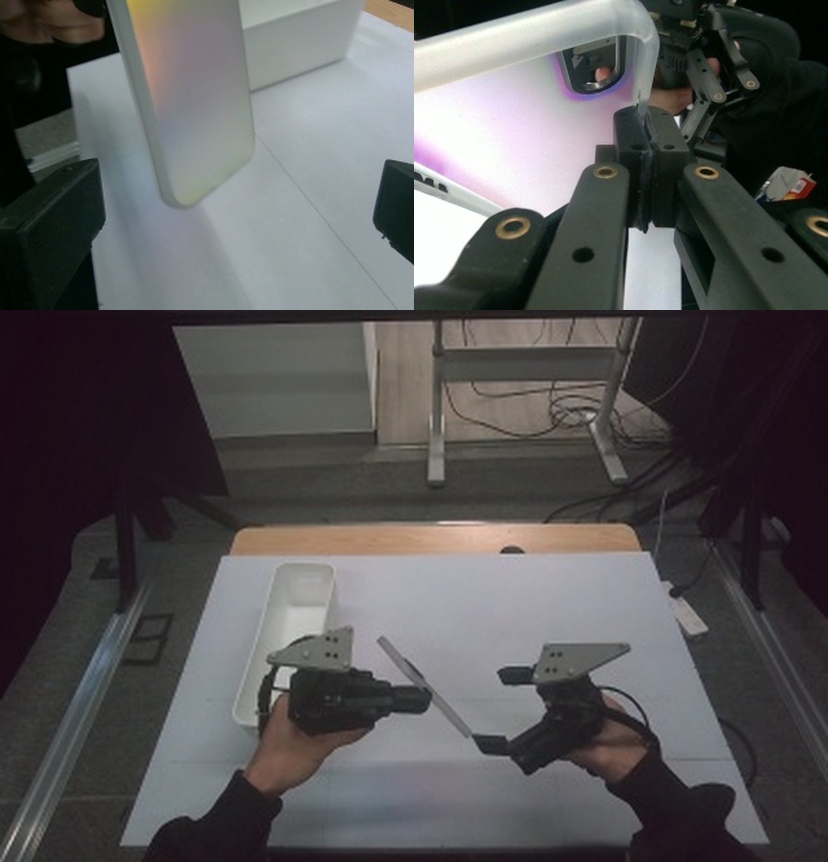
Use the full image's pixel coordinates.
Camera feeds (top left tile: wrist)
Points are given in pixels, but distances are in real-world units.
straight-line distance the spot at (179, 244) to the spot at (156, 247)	2.0 centimetres
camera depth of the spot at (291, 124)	32.5 centimetres
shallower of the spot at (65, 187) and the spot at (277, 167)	The spot at (65, 187)
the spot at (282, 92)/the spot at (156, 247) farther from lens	The spot at (282, 92)
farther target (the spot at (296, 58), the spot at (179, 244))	The spot at (296, 58)
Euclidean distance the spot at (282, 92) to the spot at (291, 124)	6.1 centimetres
